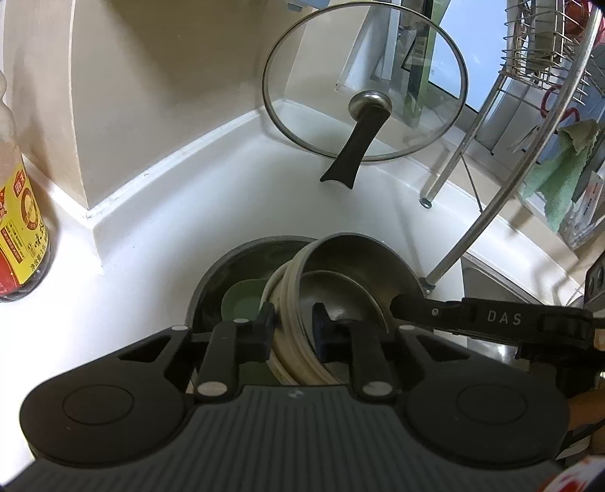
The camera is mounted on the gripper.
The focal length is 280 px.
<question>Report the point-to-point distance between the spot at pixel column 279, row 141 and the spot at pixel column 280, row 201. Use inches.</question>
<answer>7.1 inches</answer>
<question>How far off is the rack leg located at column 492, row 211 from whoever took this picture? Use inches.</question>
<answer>Looks like 10.3 inches.</answer>
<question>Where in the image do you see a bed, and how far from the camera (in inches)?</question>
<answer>This photo doesn't show any bed.</answer>
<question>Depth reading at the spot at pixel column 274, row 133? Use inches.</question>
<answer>It's 20.7 inches away.</answer>
